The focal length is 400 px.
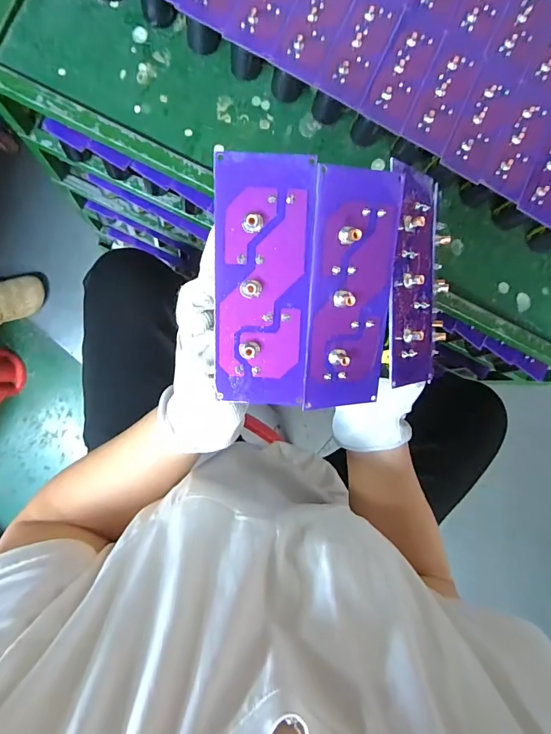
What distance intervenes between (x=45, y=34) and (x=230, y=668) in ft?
2.011

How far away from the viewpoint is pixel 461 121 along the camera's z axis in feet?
1.518

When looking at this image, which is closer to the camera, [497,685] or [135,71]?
[497,685]

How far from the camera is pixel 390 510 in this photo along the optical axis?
397mm

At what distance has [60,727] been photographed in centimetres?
17.2

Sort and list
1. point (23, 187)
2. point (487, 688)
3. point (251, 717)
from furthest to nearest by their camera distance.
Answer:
point (23, 187) > point (487, 688) > point (251, 717)

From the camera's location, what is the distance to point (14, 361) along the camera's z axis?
1.068m

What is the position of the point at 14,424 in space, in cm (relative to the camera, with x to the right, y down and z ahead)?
(-68.4, 15.1, 105.8)

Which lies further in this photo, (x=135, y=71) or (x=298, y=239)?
(x=135, y=71)

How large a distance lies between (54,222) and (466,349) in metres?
1.037

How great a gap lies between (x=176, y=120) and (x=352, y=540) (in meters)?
0.471

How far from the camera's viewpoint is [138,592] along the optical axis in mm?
227

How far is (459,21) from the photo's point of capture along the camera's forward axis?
0.465 metres

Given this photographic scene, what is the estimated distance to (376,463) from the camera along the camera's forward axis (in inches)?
15.59

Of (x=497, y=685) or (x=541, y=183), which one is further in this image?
(x=541, y=183)

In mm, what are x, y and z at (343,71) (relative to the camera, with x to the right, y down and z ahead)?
(74, -322, 440)

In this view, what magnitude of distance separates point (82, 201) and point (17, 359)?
0.549 metres

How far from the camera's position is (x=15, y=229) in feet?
3.312

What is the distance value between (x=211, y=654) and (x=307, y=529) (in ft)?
0.339

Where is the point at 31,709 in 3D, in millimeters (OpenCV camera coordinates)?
(-104, 146, 172)

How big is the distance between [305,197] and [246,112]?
336 millimetres

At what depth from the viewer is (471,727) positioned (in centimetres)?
20.8

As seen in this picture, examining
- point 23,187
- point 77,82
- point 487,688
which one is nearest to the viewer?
point 487,688
